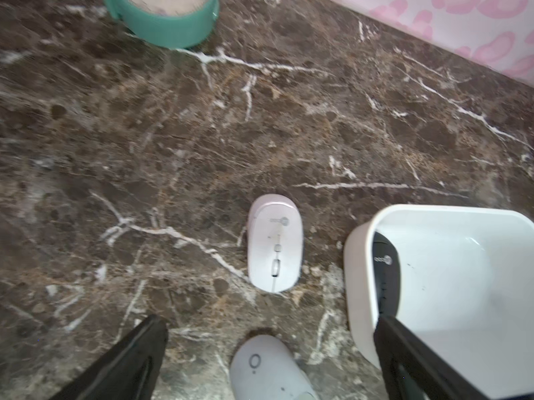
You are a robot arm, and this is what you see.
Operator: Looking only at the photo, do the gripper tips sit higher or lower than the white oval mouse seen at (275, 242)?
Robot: lower
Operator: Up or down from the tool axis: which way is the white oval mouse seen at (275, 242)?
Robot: down
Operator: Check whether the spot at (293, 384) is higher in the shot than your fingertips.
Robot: no
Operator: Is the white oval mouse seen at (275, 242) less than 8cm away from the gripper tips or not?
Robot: no
